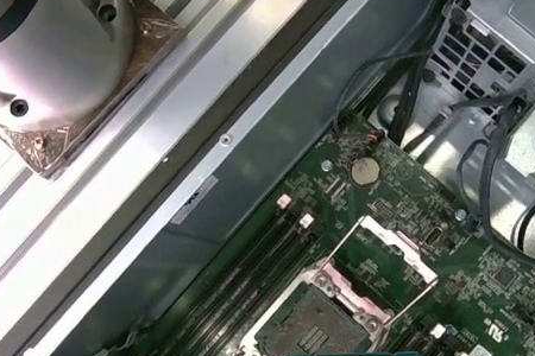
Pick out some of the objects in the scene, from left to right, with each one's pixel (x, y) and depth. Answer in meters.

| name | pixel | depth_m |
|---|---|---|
| black cable | [442, 121] | 0.354 |
| black cable | [464, 197] | 0.336 |

